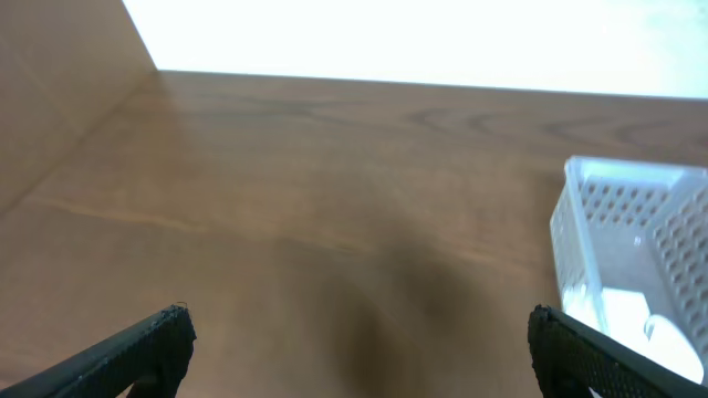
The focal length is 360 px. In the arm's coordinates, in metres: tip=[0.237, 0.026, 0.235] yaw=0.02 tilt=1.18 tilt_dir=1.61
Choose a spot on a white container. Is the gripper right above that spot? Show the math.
White container: pixel (631, 215)
Where the gripper would land: below the image
Offset right in the image ≈ 0.284 m
Offset up in the image ≈ 0.203 m
Image right, in the arm's axes = (cos(yaw), sin(yaw)) = (cos(0.02), sin(0.02)) = (1.000, 0.020)
Image up, in the arm's axes = (-sin(yaw), cos(yaw)) = (-0.020, 1.000)
Move = offset right × image right + offset up × image up = 0.284 × (1.000, 0.020) + 0.203 × (-0.020, 1.000) = (0.280, 0.209) m
Goal = tip + move = (0.237, 0.026) + (0.280, 0.209) = (0.517, 0.235) m
Length of the move = √(0.280² + 0.209²) = 0.349 m
Lined up (within 0.02 m)? 0.349 ≥ 0.02, so no
